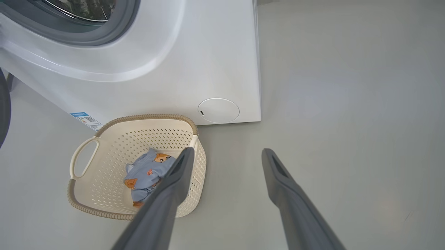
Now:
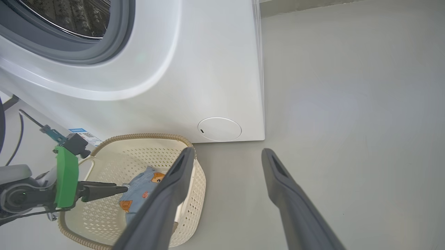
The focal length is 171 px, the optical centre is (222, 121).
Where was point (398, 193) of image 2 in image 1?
[383, 167]
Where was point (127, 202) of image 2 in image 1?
[132, 180]
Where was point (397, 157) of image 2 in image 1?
[383, 135]
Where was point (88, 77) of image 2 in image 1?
[91, 59]
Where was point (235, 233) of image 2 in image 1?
[234, 205]
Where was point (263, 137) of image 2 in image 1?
[259, 119]
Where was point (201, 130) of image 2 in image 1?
[201, 112]
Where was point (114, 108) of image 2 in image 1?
[117, 90]
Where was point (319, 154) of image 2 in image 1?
[312, 133]
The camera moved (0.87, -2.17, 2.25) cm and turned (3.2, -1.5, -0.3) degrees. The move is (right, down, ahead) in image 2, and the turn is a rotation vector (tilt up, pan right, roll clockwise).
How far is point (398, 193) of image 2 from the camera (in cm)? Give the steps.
Match in image 1: (383, 167)
Lens distortion: too large to triangulate
Estimated depth ≈ 31.0 cm
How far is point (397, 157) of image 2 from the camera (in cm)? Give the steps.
Match in image 1: (383, 135)
Lens distortion: too large to triangulate
Estimated depth ≈ 34.6 cm
